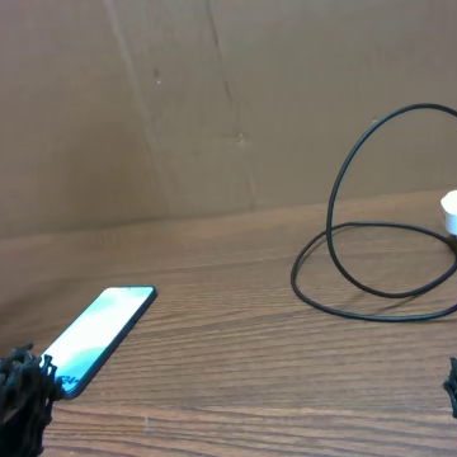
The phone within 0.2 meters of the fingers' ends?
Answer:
no
